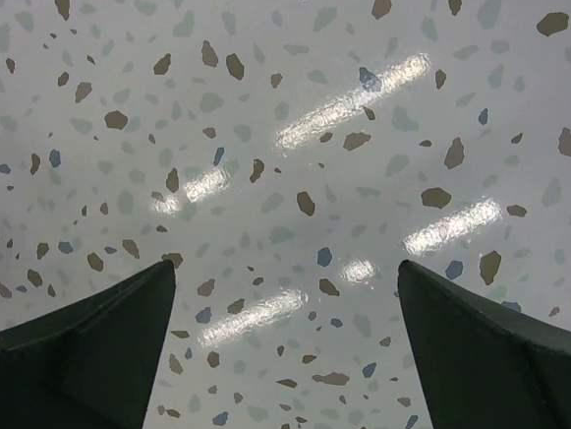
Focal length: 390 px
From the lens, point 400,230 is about 29.7 cm away.
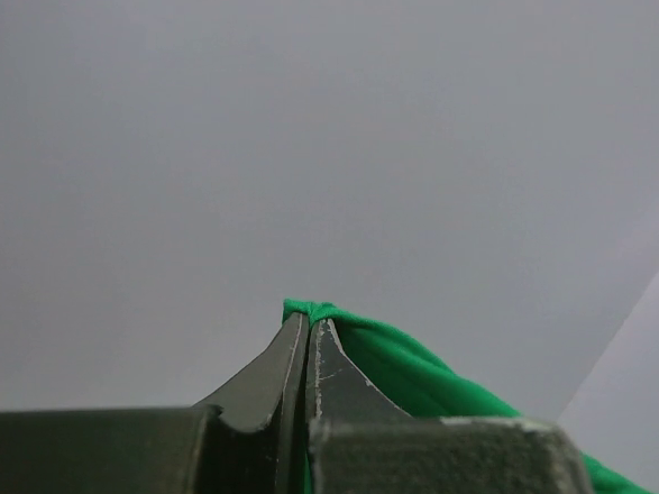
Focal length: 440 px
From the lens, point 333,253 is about 70.0 cm away.
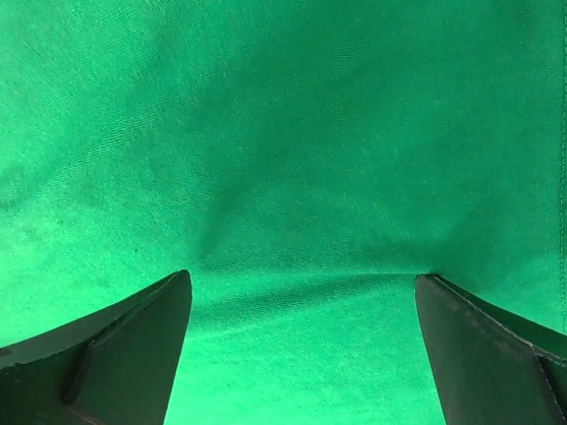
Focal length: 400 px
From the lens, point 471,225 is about 12.7 cm away.
